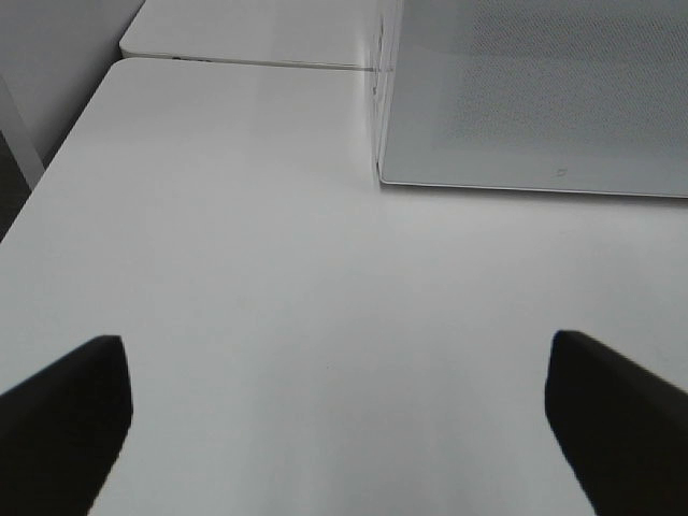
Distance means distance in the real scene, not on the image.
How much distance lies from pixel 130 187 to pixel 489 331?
0.36 metres

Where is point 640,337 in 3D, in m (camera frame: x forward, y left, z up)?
(0.422, -0.235, -0.081)

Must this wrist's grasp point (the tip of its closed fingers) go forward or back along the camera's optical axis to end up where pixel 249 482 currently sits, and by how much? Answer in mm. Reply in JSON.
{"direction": "forward", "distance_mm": 223}

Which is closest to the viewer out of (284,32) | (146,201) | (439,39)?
(439,39)

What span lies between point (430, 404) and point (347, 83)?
0.42m

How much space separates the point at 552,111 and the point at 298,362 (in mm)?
291

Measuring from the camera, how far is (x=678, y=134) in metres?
0.46

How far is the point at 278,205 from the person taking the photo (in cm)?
51.5

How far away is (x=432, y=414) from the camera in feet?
1.24

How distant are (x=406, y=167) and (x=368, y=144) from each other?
0.10m

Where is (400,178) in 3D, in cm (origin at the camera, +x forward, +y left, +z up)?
(50.6, -5.6, 5.3)

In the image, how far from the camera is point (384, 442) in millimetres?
362

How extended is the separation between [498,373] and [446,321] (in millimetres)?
55

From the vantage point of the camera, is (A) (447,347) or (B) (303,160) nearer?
(A) (447,347)

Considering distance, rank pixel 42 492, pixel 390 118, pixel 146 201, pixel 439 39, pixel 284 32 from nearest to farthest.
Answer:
1. pixel 42 492
2. pixel 439 39
3. pixel 390 118
4. pixel 146 201
5. pixel 284 32

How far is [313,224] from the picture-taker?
500 millimetres

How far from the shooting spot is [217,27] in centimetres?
75.5

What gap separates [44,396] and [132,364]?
33.3 centimetres

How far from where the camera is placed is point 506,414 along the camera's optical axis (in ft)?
1.23

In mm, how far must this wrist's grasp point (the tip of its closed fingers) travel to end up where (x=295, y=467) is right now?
261

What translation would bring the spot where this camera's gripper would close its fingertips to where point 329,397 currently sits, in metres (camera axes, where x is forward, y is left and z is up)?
(0.263, 0.009, -0.086)

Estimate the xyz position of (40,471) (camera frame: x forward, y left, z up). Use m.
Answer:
(0.087, 0.049, -0.038)

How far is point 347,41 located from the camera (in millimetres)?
737

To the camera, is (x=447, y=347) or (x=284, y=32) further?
(x=284, y=32)

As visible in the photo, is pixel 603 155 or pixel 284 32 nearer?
pixel 603 155

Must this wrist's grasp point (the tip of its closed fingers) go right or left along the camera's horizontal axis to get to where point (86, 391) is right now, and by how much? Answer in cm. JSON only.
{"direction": "left", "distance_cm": 4.8}

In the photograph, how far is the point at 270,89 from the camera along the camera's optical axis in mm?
652
